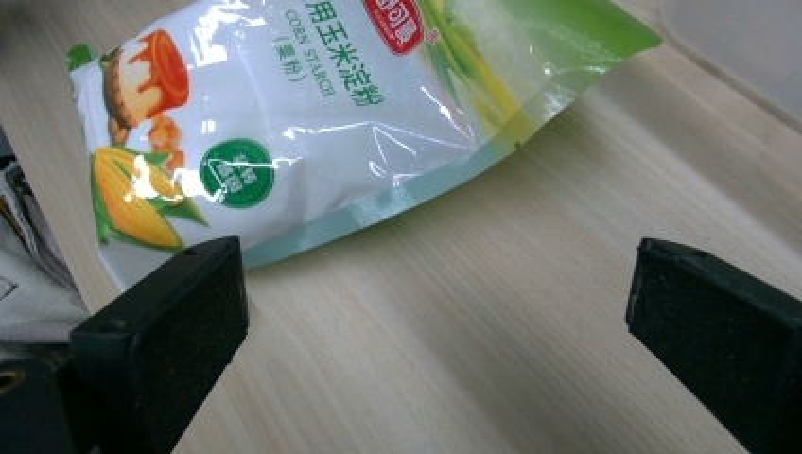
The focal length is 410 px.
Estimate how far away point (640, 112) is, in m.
0.155
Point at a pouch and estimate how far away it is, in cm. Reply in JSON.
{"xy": [313, 114], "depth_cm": 14.9}
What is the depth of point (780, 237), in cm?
13.2
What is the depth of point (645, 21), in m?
0.164
